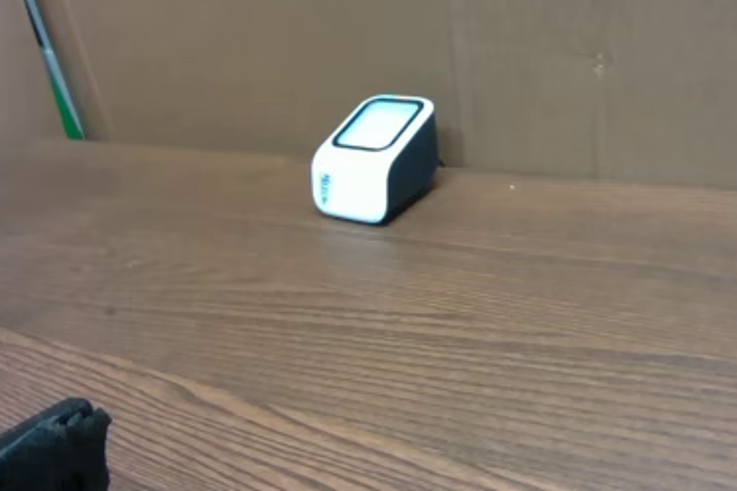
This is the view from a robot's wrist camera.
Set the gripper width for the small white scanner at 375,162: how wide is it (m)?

0.123 m

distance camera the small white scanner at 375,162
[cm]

58.3 cm

